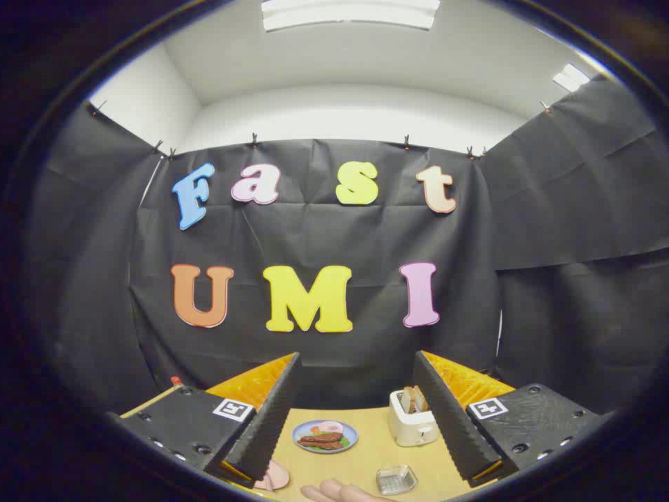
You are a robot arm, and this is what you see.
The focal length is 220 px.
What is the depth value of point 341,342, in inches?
32.2 inches
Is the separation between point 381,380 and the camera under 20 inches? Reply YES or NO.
NO
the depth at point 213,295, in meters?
0.838 meters
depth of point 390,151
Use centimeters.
97.5 centimeters
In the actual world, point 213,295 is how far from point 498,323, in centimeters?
124.1 centimeters
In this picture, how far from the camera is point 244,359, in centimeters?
78.9 centimeters
